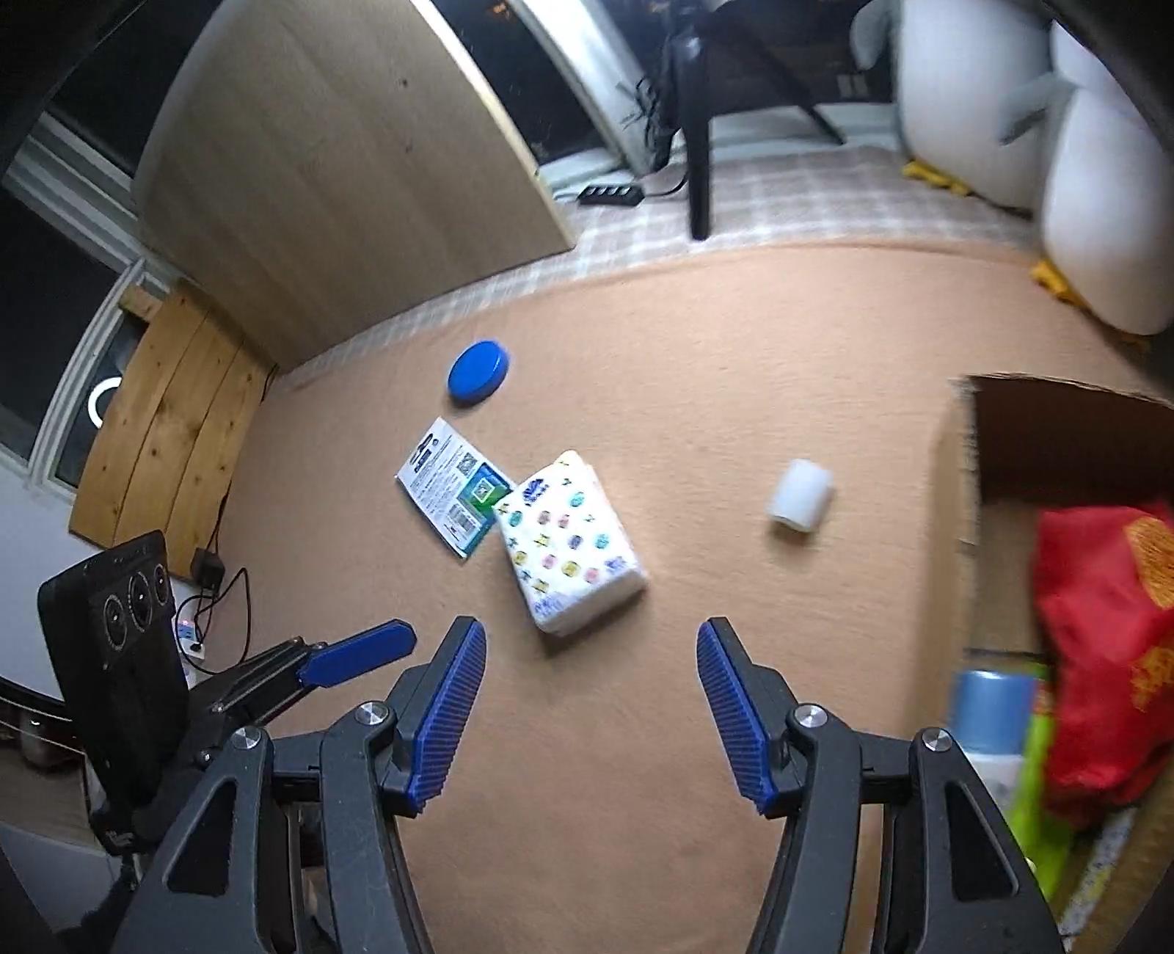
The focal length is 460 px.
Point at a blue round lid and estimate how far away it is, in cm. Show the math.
Pixel: (479, 370)
Endpoints: (450, 400), (503, 347)
Apparent size = √((503 - 450)² + (400 - 347)²) = 75 px
Real size ≈ 5.3 cm
Depth = focal length × real size / apparent size = 460 × 5.3 / 75 = 32.5 cm
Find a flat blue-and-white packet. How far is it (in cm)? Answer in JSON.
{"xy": [453, 486], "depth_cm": 28.4}
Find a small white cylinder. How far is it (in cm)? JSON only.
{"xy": [799, 494], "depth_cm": 17.7}
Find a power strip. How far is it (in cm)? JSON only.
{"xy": [610, 194], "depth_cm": 33.5}
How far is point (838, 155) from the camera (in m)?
0.250
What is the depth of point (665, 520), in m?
0.216
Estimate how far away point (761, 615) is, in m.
0.180
